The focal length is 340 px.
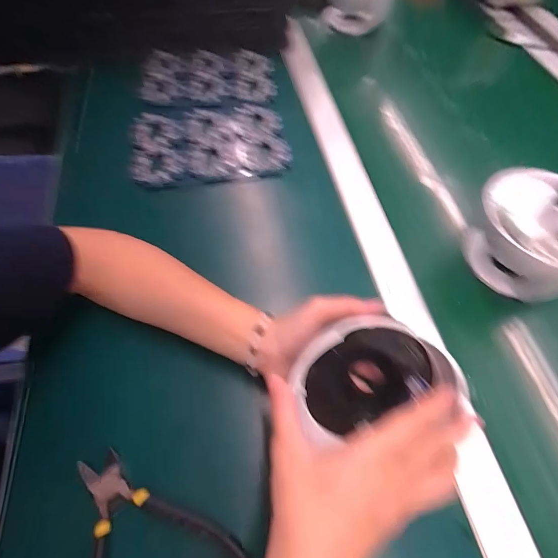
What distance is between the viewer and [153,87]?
1.749 feet

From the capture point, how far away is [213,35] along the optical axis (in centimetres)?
58.2

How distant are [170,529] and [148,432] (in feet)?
0.298

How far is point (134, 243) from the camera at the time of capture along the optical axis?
1.037 ft

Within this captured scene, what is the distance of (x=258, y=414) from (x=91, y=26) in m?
0.659

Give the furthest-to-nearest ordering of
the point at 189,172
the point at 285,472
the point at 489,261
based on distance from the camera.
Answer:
the point at 189,172, the point at 489,261, the point at 285,472

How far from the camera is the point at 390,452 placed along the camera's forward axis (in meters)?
0.190

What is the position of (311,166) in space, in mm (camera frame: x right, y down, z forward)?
(41, -144, 441)

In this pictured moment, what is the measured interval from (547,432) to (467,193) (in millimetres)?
474

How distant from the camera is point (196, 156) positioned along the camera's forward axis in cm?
44.8

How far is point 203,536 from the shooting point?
0.864 ft

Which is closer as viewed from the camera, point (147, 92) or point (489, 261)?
point (489, 261)

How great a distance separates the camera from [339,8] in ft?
2.228

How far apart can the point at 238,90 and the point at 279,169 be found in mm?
180

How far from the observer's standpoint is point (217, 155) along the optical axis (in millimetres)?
448

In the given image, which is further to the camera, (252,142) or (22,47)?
(22,47)

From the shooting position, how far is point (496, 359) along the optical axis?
0.597 m

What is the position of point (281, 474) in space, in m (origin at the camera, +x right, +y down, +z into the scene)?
(0.002, 0.112, 0.195)

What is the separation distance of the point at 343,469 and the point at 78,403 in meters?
0.260

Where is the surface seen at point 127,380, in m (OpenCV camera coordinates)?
(-0.146, 0.098, 0.332)

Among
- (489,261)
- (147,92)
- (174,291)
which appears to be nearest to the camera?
(174,291)

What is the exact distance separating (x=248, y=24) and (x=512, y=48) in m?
0.524

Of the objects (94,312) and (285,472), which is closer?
(285,472)
